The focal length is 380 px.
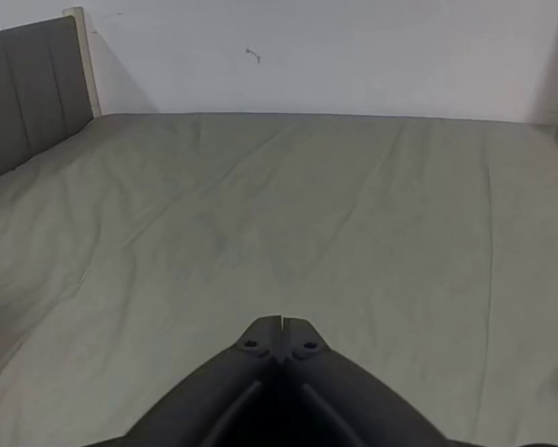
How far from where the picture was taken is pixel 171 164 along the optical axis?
0.785m

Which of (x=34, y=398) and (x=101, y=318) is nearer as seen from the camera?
(x=34, y=398)

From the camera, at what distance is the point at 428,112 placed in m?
0.981

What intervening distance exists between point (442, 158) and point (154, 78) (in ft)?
2.928

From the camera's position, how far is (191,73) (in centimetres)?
107.1

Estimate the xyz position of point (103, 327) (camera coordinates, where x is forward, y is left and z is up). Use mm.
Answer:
(403, 199, -125)

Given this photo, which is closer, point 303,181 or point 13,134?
point 303,181

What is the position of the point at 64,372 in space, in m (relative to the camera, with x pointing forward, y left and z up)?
(0.347, 0.223, -0.165)

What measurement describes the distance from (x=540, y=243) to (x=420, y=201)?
206 mm

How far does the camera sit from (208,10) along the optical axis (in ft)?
3.127

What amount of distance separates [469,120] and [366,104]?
0.295m

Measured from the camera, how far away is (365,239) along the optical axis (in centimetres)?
52.6

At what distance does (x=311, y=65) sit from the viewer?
984mm

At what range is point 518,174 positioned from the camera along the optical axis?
25.61 inches

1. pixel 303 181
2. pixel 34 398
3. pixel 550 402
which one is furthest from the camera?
pixel 303 181

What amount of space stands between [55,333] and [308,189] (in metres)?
0.454

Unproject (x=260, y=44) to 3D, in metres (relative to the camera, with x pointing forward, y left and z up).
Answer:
(0.980, 0.051, 0.497)

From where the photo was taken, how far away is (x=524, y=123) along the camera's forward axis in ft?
2.977

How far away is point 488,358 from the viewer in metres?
0.338

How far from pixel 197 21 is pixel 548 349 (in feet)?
3.619

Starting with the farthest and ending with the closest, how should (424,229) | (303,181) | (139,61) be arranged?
(139,61)
(303,181)
(424,229)

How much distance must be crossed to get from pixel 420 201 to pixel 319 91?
556 mm

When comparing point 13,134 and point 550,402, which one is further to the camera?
point 13,134
